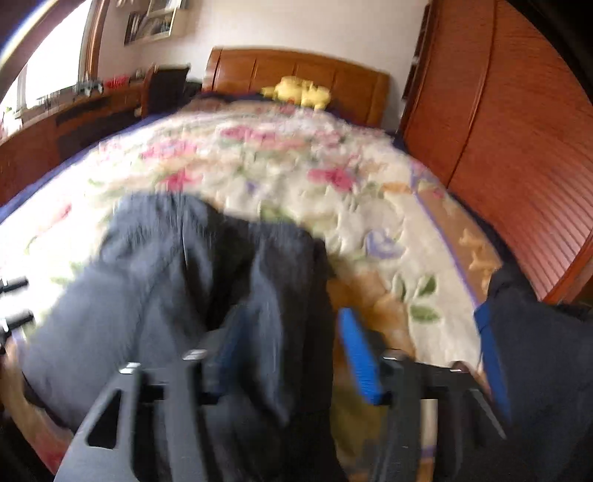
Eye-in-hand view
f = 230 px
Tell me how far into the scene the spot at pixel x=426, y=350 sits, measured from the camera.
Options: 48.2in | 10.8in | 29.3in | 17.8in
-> 10.8in
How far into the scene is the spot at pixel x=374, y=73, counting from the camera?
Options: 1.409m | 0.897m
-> 1.409m
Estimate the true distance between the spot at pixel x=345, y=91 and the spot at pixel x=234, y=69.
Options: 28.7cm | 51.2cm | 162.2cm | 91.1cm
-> 91.1cm
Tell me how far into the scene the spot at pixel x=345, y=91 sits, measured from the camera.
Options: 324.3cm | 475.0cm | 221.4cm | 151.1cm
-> 151.1cm
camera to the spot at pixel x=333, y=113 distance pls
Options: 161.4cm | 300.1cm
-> 161.4cm
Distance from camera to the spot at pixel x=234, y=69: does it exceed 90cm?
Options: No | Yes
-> Yes
